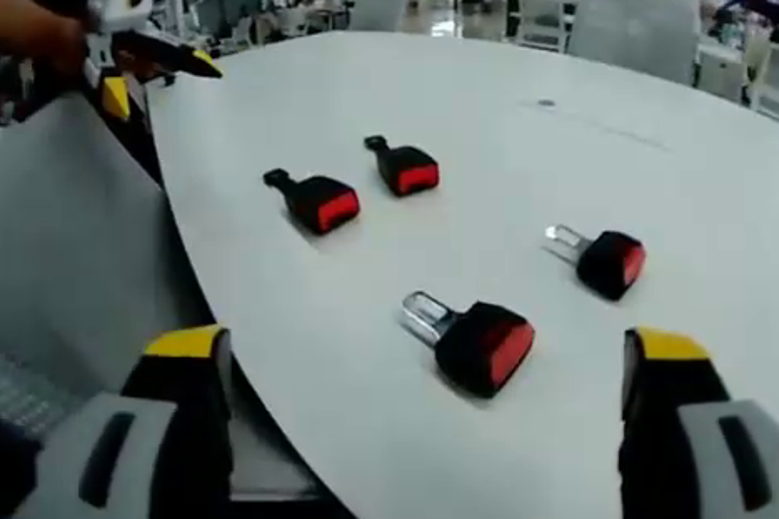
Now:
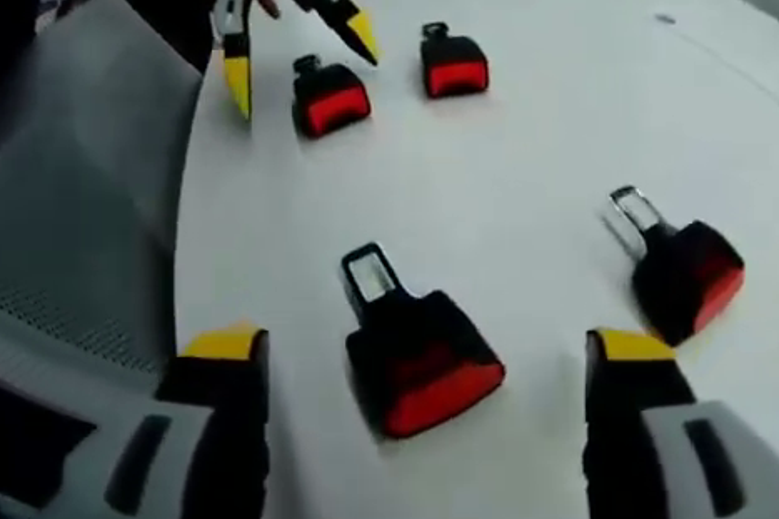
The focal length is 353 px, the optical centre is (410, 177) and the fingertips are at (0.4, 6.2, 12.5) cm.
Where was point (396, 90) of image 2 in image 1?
[366, 192]
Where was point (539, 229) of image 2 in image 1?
[509, 262]
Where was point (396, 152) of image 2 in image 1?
[392, 236]
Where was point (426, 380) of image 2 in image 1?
[500, 342]
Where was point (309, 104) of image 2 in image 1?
[317, 208]
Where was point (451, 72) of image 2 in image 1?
[413, 175]
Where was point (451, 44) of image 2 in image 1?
[400, 153]
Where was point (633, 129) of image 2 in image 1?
[544, 190]
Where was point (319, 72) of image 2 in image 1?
[301, 183]
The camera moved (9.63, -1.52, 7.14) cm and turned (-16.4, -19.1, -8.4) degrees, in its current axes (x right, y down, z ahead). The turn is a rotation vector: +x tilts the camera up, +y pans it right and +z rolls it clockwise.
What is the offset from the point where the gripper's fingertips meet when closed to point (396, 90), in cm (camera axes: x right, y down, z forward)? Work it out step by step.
In image 1: (366, 192)
Lens distortion: small
With the camera's turn undone = (366, 192) rotated by (16.4, 19.1, 8.4) degrees = (492, 90)
Parallax in x = 492 - 396 = 96 px
Pixels from centre = 492 - 410 = 82 px
Depth = (focal length · move right - pixels from centre · move ahead) / parallax = (353 · 9.63 - 82 · 7.14) / 96 = (3399.39 - 585.48) / 96 = 2813.91 / 96 = 29.3 cm
Right of the camera ≈ -1.3 cm
Down from the camera ≈ -7.4 cm
Offset = (right, down, depth) - fingertips = (-1.3, -7.4, 29.3) - (0.4, 6.2, 12.5) = (-1.7, -13.6, 16.8) cm
Between the fingers? no
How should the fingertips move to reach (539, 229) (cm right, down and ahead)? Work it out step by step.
In image 1: (509, 262)
Lens distortion: small
With the camera's turn undone = (509, 262) rotated by (16.4, 19.1, 8.4) degrees = (640, 189)
Parallax in x = 640 - 539 = 101 px
Pixels from centre = 640 - 410 = 230 px
Depth = (focal length · move right - pixels from centre · move ahead) / parallax = (353 · 9.63 - 230 · 7.14) / 101 = (3399.39 - 1642.2) / 101 = 1757.19 / 101 = 17.4 cm
Right of the camera ≈ 6.7 cm
Down from the camera ≈ 2.7 cm
Offset = (right, down, depth) - fingertips = (6.7, 2.7, 17.4) - (0.4, 6.2, 12.5) = (6.3, -3.5, 4.9) cm
Between the fingers? no
